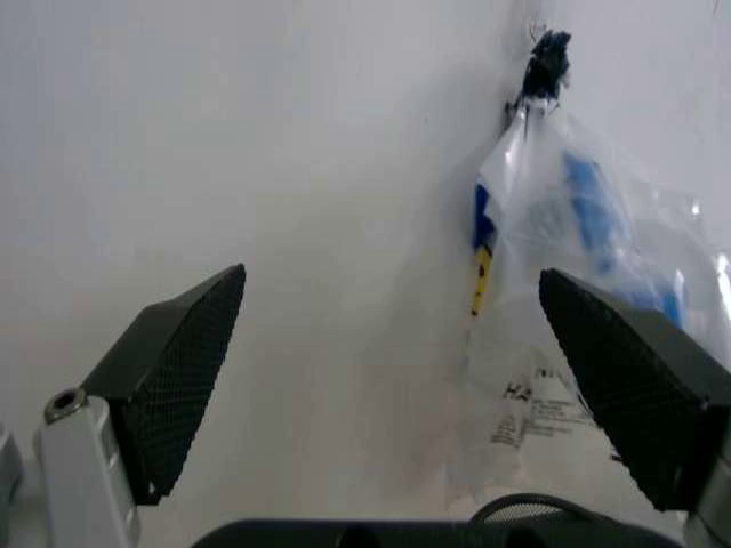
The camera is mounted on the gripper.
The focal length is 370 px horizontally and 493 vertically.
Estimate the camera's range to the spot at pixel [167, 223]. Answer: 40.8 centimetres
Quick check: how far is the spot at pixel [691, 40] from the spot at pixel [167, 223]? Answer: 69.6 centimetres
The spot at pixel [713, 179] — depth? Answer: 57.4 centimetres
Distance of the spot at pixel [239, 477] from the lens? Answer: 52.1 centimetres
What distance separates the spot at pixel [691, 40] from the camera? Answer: 49.8 centimetres
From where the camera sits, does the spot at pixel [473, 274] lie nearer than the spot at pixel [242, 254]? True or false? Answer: false
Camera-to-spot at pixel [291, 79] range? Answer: 39.7 centimetres
